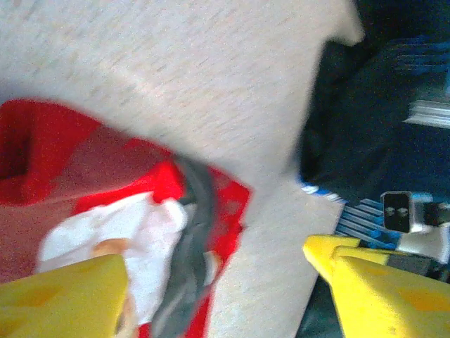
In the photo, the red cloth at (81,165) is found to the left of the gripper.
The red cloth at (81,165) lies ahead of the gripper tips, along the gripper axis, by 51 mm.
